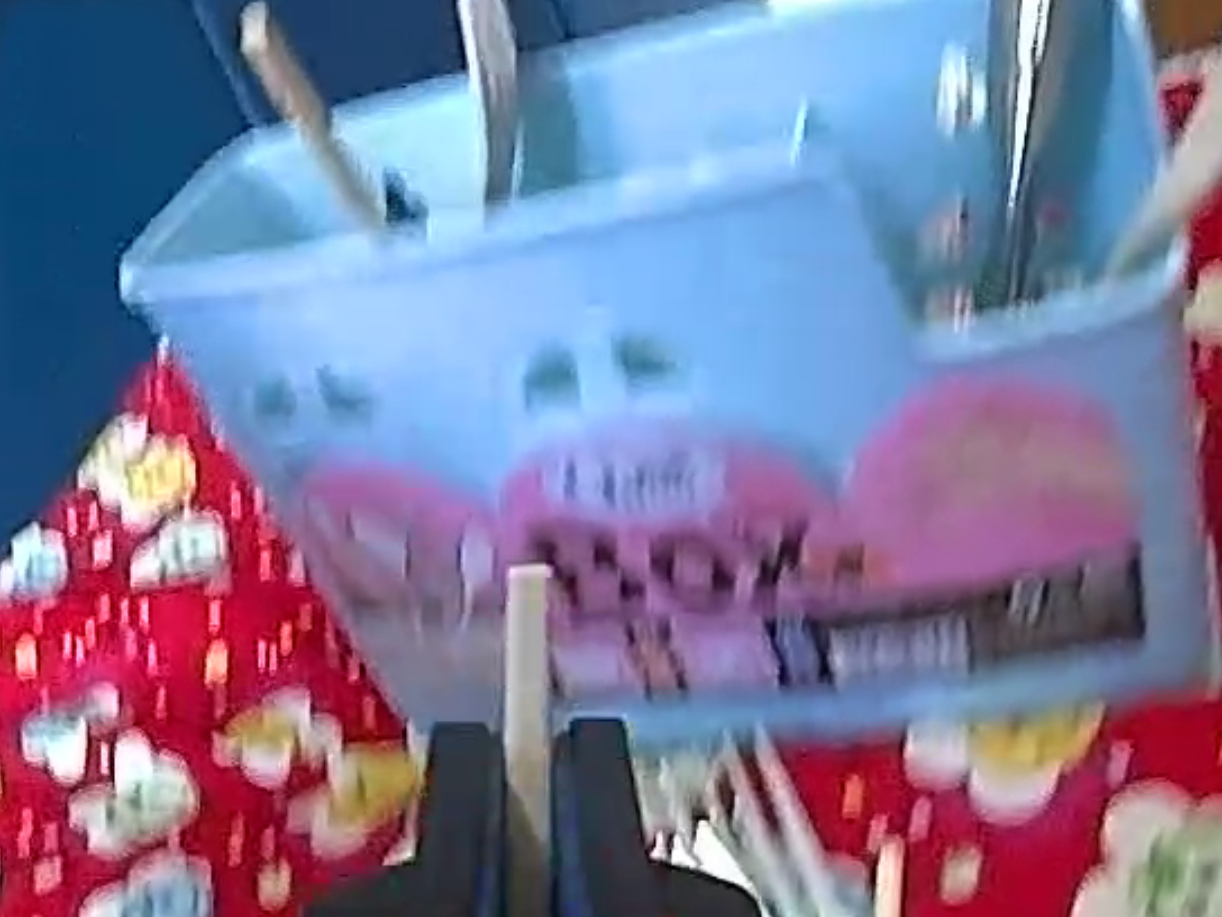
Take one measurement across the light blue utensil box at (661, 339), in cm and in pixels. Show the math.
Actual size ≈ 14.1 cm
Edge pixels: (621, 34), (714, 732)
Size in the image = √((714 − 621)² + (732 − 34)²) = 704 px
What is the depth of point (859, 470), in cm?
22.7
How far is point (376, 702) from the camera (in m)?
0.35
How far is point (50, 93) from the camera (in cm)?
77.5
